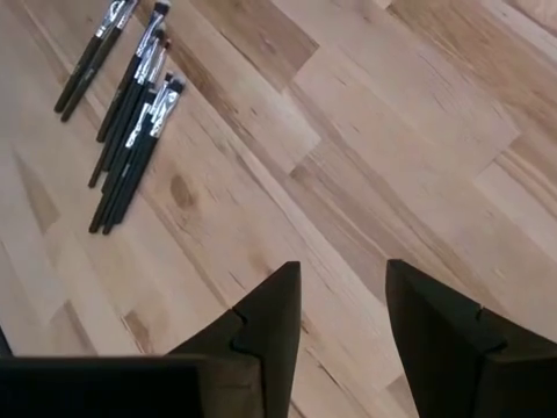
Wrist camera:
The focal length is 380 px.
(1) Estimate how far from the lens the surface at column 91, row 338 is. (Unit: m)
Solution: Approximately 0.343 m
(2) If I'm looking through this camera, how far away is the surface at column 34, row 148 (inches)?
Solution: Approximately 15.9 in
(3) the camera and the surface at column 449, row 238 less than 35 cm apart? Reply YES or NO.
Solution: YES
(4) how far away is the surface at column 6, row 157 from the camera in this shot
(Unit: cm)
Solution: Approximately 42.7 cm
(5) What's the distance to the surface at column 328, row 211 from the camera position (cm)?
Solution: Approximately 24.8 cm
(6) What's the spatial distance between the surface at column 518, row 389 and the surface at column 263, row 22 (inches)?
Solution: Approximately 11.6 in
